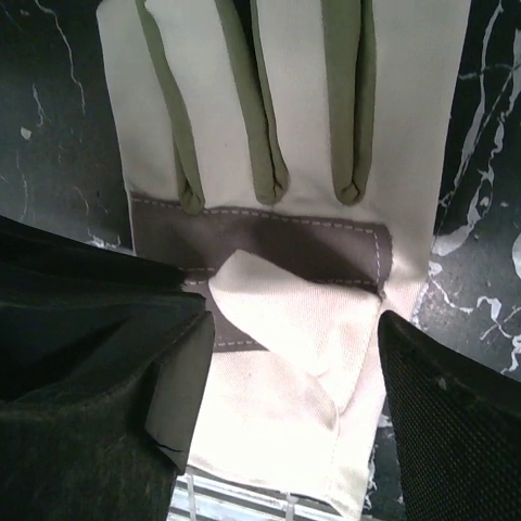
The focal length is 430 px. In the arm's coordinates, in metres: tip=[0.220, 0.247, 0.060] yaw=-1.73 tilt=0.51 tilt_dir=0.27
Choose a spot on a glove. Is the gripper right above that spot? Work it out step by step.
Glove: at (292, 232)
Spot straight below the gripper: (310, 293)
Offset right in the picture ≈ -0.011 m
Offset up in the picture ≈ 0.019 m
Picture right, in the arm's axes = (cos(yaw), sin(yaw)) = (cos(-1.73), sin(-1.73)) = (-0.159, -0.987)
Picture up, in the arm's axes = (-sin(yaw), cos(yaw)) = (0.987, -0.159)
Move = offset right · picture right + offset up · picture up = -0.011 · (-0.159, -0.987) + 0.019 · (0.987, -0.159) = (0.021, 0.008) m
Goal = tip + move = (0.220, 0.247) + (0.021, 0.008) = (0.241, 0.255) m
Length of the move = √(0.021² + 0.008²) = 0.022 m
Lined up (within 0.02 m)? 0.022 ≥ 0.02, so no
